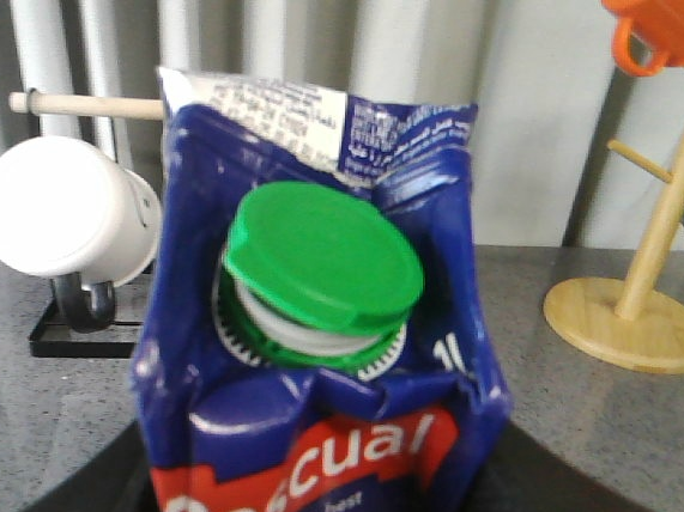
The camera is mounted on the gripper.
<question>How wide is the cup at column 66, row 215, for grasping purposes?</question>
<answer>11.2 centimetres.</answer>
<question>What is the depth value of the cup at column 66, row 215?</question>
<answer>34.5 centimetres.</answer>
